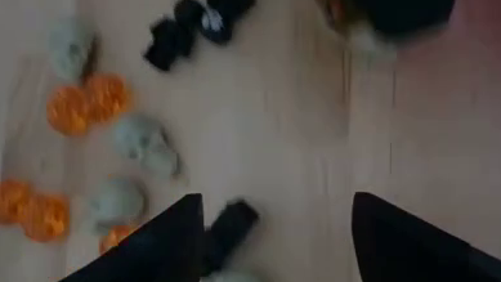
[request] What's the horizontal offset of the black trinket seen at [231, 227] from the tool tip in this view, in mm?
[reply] Something like 13 millimeters to the left.
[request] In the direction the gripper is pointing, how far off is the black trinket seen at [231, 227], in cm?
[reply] 3.7 centimeters.
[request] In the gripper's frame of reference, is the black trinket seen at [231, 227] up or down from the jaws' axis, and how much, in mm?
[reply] The gripper should go 29 millimeters down.
